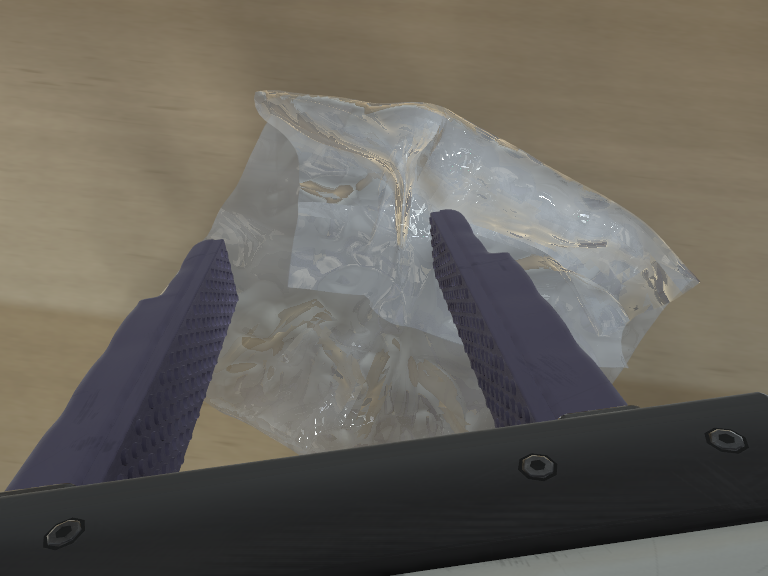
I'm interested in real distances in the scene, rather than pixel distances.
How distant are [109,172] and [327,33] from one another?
0.388 ft

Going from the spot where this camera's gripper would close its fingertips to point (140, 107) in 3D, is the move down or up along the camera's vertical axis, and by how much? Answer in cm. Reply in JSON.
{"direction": "up", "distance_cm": 7.1}

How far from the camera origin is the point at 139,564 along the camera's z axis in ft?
0.21

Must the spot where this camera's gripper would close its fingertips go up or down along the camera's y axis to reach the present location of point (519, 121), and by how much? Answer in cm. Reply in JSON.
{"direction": "up", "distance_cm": 6.4}

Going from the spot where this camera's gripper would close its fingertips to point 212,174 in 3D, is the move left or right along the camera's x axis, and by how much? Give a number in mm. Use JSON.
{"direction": "left", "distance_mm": 58}

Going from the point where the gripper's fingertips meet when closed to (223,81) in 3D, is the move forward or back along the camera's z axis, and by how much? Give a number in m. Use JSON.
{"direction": "forward", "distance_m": 0.059}

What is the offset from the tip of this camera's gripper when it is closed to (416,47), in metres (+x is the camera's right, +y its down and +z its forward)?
(0.034, -0.101, 0.063)

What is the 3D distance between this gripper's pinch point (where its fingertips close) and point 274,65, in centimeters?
11.5

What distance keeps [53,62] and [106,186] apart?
0.222 ft

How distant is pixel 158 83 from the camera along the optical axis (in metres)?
0.27

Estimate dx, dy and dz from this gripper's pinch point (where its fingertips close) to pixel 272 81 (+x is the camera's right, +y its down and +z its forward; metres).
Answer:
(-0.033, -0.084, 0.059)

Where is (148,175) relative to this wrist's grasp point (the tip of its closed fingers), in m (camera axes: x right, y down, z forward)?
(-0.086, -0.039, 0.050)

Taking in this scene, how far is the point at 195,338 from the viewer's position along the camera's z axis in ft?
0.50

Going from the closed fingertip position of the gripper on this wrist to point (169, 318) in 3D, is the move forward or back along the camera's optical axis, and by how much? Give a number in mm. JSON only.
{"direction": "back", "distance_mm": 61}

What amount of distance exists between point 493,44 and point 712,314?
0.15m

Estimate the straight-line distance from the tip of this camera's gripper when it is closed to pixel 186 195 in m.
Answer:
0.09

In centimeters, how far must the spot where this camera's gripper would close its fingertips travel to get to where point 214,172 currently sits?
8.6

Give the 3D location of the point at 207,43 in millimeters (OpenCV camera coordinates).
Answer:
(-82, -114, 270)

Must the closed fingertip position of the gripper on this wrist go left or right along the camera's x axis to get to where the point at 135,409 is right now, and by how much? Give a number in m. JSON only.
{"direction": "left", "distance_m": 0.030}

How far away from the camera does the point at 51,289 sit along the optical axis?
0.809 ft
